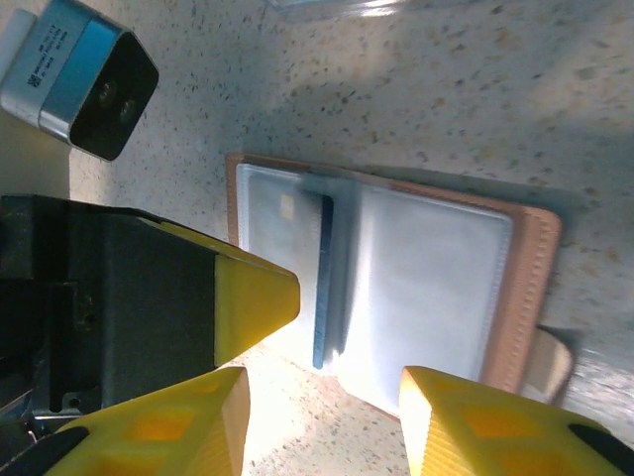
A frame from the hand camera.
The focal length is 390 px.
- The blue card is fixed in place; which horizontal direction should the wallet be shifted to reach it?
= left
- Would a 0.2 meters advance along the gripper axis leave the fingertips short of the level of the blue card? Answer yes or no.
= no
